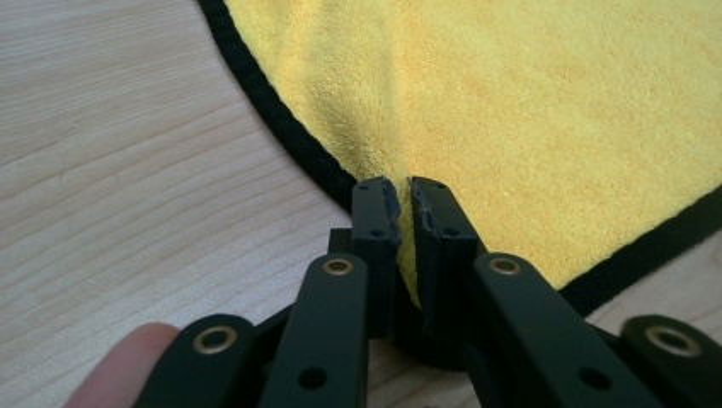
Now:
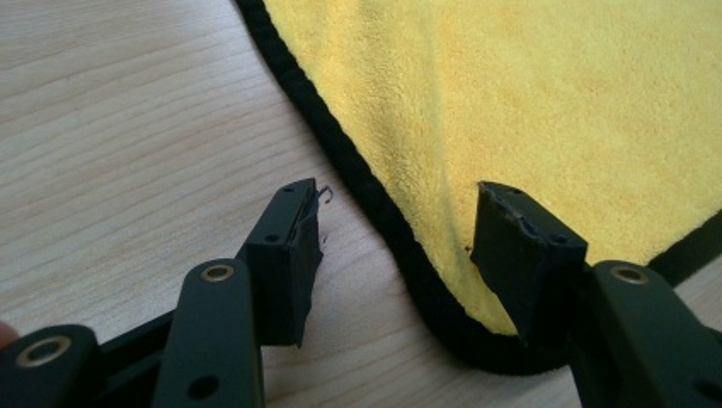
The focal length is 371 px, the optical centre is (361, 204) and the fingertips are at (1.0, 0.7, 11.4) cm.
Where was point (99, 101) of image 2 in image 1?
[93, 202]
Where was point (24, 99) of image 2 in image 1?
[14, 203]
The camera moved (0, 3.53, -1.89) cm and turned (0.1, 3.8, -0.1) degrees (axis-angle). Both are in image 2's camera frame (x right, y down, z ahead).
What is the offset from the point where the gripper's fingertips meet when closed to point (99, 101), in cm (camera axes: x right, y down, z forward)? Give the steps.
Match in image 1: (93, 202)
Lens distortion: small
Corrected for the turn = (93, 202) rotated by (-0.1, -3.8, 0.1) degrees = (54, 202)
Disparity in y = 202 - 101 = 101 px
Pixels from centre = 202 - 204 = -2 px
Depth = (focal length * move down - pixels from centre * move ahead) / disparity = (371 * 3.53 - (-2) * (-1.89)) / 101 = (1309.63 - 3.78) / 101 = 1305.85 / 101 = 12.9 cm
Right of the camera = (x - centre x) * depth / focal length = (99 - 361) * 12.9 / 371 = -9.1 cm
Down from the camera = (y - centre y) * depth / focal length = (101 - 204) * 12.9 / 371 = -3.6 cm
Offset = (right, down, depth) - fingertips = (-9.1, -3.6, 12.9) - (1.0, 0.7, 11.4) = (-10.1, -4.3, 1.5) cm
Between the fingers? no
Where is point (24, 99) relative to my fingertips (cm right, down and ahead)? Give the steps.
Match in image 1: (14, 203)
Lens distortion: small
Corrected for the turn = (14, 203) rotated by (-0.1, -3.8, 0.1) degrees = (-35, 203)
Disparity in y = 203 - 99 = 104 px
Pixels from centre = 203 - 204 = -1 px
Depth = (focal length * move down - pixels from centre * move ahead) / disparity = (371 * 3.53 - (-1) * (-1.89)) / 104 = (1309.63 - 1.89) / 104 = 1307.74 / 104 = 12.6 cm
Right of the camera ~ -11.6 cm
Down from the camera ~ -3.6 cm
Offset = (right, down, depth) - fingertips = (-11.6, -3.6, 12.6) - (1.0, 0.7, 11.4) = (-12.6, -4.3, 1.2) cm
Between the fingers? no
